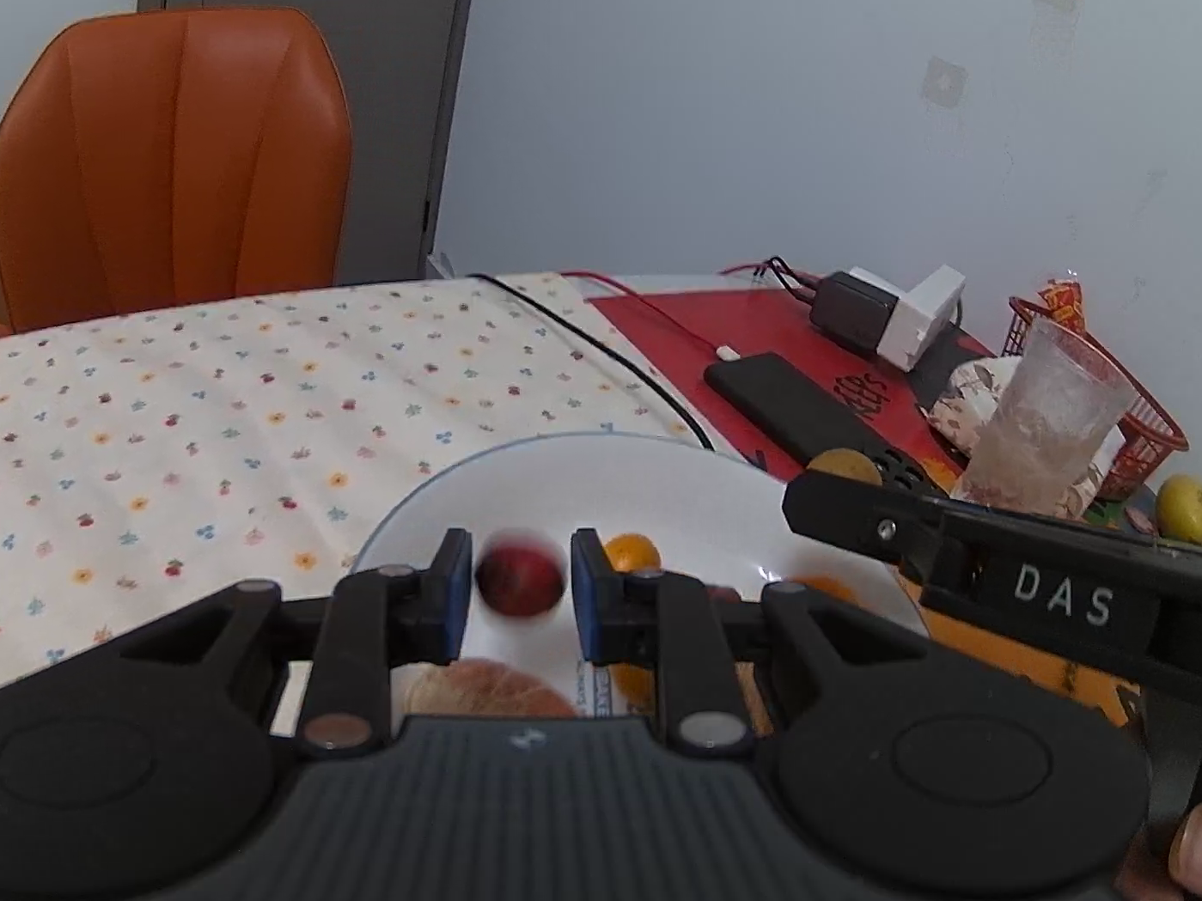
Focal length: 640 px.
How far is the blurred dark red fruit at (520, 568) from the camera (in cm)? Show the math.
Actual span ≈ 1.9 cm
Edge pixels: (520, 538), (520, 618)
Span in the image = 618 - 538 = 80 px
Distance from the camera = focal length * actual span / span in the image = 640 * 1.9 / 80 = 15.2 cm
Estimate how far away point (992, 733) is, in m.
0.048
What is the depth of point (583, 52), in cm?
117.2
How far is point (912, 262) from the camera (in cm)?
67.6
